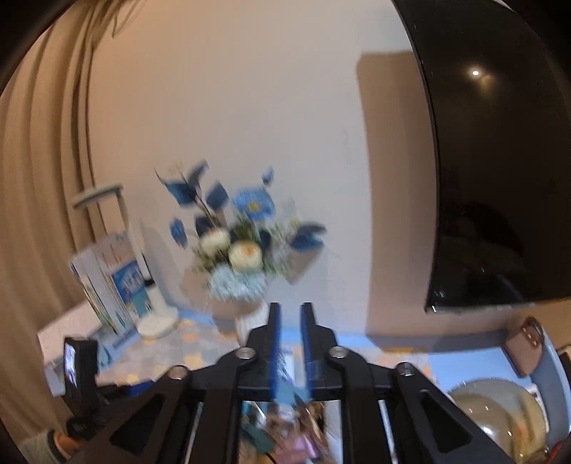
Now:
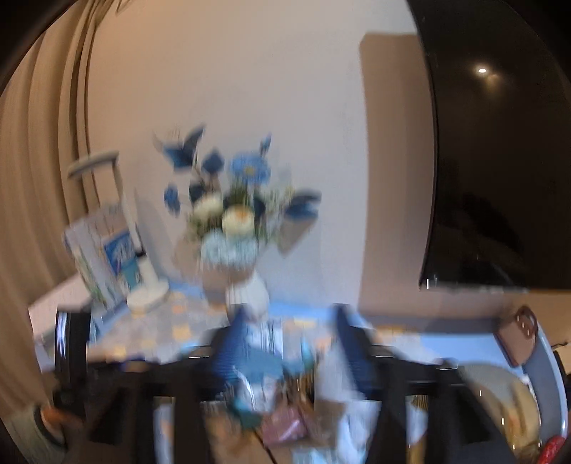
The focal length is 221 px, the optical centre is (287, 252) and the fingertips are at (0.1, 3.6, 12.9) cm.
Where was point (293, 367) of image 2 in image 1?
[304, 393]
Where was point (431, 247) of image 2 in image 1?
[436, 265]
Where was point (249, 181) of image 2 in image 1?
[254, 216]
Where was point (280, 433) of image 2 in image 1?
[293, 457]
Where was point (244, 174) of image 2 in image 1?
[248, 209]
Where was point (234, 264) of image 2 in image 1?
[243, 295]
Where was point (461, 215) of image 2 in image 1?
[466, 223]
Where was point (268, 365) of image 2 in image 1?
[282, 390]
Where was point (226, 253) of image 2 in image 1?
[235, 285]
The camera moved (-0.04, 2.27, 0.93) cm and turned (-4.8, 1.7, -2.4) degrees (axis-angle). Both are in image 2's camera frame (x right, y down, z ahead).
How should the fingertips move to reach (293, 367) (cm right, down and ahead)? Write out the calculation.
Match in image 1: (304, 393)
Lens distortion: too large to triangulate
Depth ≈ 31.9 cm
Right of the camera ≈ 0.9 cm
Down from the camera ≈ 18.2 cm
From the fingertips = (right, down, depth) − fingertips = (0.9, 18.2, 31.9) − (0.1, 3.6, 12.9) = (0.8, 14.6, 19.0) cm
Between the fingers? no
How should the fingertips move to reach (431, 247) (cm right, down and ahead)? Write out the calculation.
Match in image 1: (436, 265)
Lens distortion: too large to triangulate
Depth ≈ 25.0 cm
Right of the camera ≈ 19.2 cm
Down from the camera ≈ -0.7 cm
From the fingertips = (right, down, depth) − fingertips = (19.2, -0.7, 25.0) − (0.1, 3.6, 12.9) = (19.1, -4.3, 12.1) cm
Between the fingers? no
